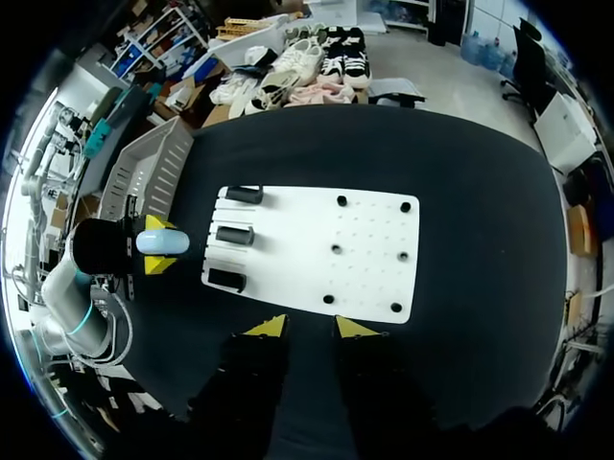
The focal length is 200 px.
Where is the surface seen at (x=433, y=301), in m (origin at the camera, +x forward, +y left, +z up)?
(0.209, -0.150, -0.075)

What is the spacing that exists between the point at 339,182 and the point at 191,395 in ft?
1.55

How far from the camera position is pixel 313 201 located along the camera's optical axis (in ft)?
0.86

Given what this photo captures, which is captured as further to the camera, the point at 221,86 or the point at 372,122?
the point at 221,86

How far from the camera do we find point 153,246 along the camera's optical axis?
148 millimetres

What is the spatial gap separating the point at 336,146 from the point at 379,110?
4.32 inches

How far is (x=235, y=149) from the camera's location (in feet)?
1.08

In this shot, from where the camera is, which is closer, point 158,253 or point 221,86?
point 158,253

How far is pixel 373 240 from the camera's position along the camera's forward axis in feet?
0.77

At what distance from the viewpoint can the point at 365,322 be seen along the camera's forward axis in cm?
22.4

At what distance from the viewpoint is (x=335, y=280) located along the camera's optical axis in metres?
0.24

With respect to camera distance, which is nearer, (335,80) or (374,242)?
(374,242)

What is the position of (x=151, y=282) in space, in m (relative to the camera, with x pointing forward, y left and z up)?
(0.324, 0.340, -0.088)

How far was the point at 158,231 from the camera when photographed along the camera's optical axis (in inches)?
5.97

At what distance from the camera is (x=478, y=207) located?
0.21 m

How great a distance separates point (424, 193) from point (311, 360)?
0.27 m

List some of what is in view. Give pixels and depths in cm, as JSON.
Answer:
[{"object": "board", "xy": [369, 278], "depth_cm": 22.8}]

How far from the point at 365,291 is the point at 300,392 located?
17.2 centimetres
